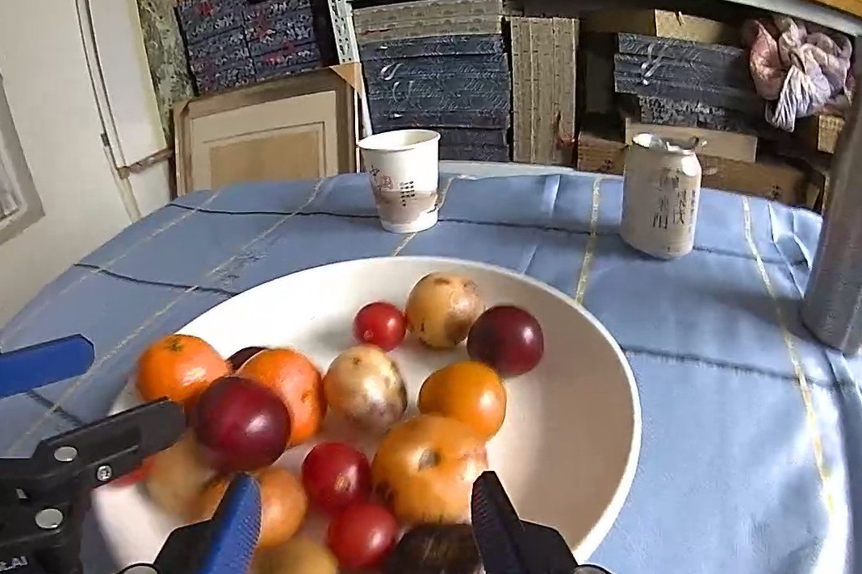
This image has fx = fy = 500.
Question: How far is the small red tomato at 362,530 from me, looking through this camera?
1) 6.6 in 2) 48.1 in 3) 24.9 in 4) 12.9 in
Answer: 1

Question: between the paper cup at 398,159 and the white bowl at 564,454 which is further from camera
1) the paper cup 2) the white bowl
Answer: 1

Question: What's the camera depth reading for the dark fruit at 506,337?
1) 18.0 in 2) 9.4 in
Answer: 2

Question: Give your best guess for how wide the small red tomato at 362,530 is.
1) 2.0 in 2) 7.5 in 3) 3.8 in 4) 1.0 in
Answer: 4

